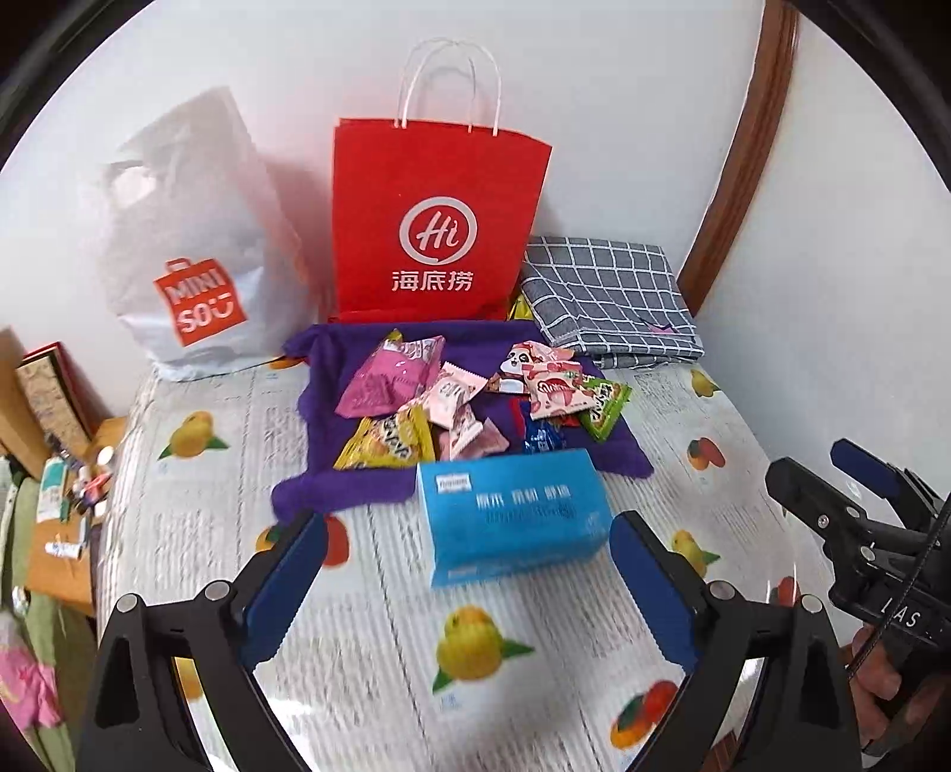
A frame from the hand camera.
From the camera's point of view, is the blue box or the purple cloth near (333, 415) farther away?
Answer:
The purple cloth
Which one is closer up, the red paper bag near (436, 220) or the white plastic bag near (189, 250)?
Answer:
The white plastic bag
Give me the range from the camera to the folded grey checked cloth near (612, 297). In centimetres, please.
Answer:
About 52.9 cm
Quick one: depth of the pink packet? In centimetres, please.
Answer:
About 33.6 cm
